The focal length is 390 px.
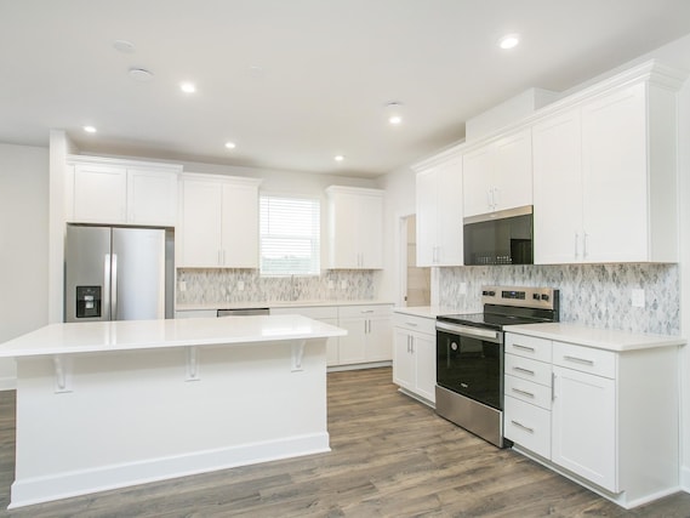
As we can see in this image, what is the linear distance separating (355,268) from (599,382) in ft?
12.5

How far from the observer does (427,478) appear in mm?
2564

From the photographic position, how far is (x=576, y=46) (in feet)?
8.58

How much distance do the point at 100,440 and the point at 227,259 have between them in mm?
2867

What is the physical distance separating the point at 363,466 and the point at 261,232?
143 inches

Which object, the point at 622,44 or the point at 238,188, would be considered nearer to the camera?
the point at 622,44

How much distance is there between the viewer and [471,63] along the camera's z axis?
281cm

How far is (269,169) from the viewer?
5602 millimetres

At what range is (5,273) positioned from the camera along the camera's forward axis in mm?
4394

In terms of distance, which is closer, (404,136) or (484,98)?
(484,98)

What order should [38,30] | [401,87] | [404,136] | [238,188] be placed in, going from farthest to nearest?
[238,188] → [404,136] → [401,87] → [38,30]

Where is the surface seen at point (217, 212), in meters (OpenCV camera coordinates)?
(-1.63, -0.59, 4.96)

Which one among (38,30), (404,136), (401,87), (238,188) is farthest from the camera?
(238,188)

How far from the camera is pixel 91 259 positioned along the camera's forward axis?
4.00 meters

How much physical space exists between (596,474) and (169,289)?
14.7 ft

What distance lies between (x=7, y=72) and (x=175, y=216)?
6.76 feet

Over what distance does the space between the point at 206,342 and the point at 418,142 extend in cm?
333

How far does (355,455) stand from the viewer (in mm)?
2851

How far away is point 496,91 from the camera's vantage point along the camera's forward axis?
3.25m

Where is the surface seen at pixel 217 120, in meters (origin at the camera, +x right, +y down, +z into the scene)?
(-1.24, -1.35, 3.78)

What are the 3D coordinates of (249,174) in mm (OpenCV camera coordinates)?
(-1359, -1198, 5505)

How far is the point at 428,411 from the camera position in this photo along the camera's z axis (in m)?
3.76

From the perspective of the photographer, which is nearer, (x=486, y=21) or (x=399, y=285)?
(x=486, y=21)
